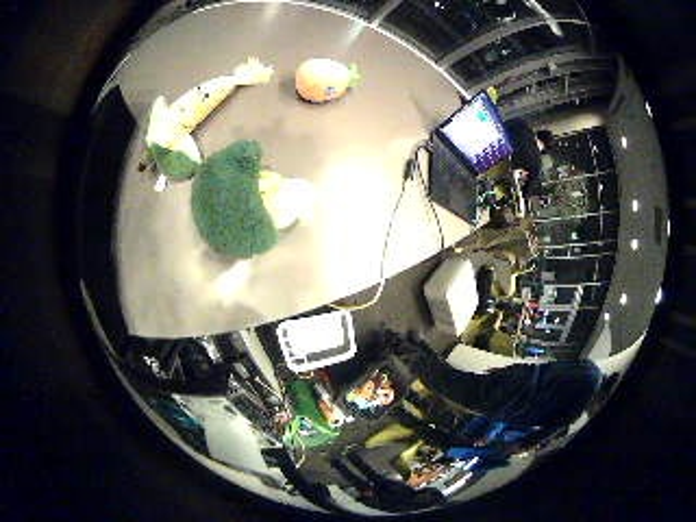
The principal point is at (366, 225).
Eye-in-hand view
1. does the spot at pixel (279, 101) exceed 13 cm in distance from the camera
yes
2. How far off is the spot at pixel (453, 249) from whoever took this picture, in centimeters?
160.2 cm
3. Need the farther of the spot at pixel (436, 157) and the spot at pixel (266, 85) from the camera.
the spot at pixel (436, 157)
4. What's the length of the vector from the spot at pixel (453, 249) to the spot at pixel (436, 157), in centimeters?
141.5 cm
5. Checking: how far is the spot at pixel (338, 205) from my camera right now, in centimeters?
29.8 cm
